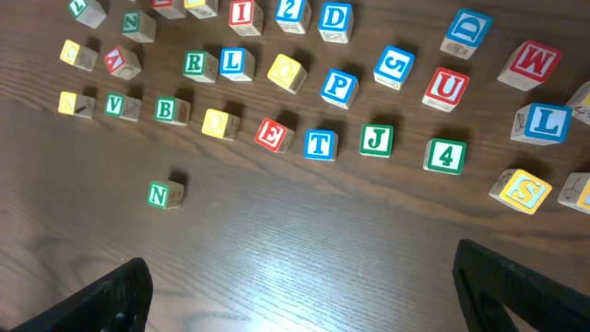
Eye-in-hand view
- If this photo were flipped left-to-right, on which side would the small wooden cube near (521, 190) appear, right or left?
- left
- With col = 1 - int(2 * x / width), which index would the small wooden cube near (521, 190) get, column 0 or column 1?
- column 0
